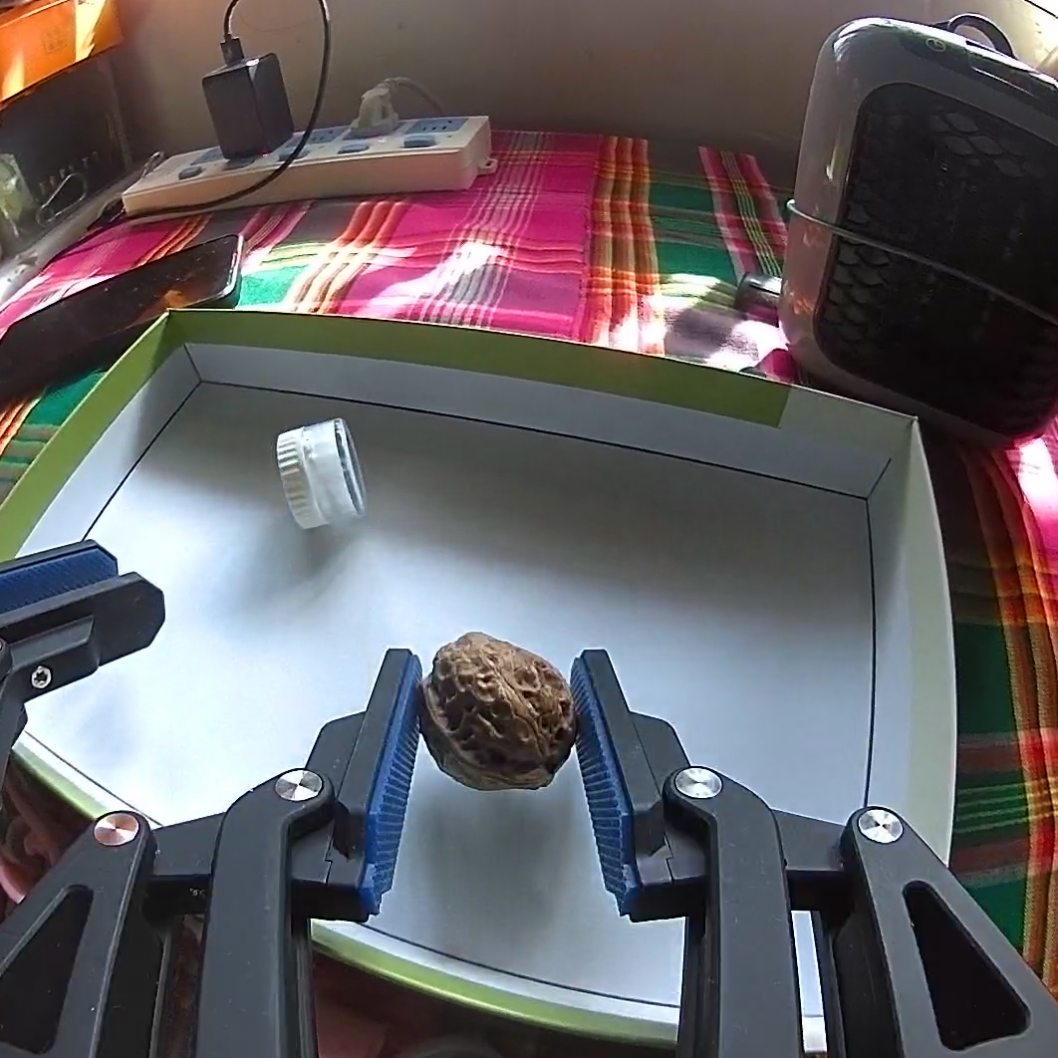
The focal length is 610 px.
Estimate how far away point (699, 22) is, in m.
0.306
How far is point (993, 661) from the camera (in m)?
0.127
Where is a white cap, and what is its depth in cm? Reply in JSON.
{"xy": [320, 468], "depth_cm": 14.9}
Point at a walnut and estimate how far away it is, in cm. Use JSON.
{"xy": [496, 706], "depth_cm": 9.9}
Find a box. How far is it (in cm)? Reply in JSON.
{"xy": [729, 531], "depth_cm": 15.7}
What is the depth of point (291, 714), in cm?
13.6
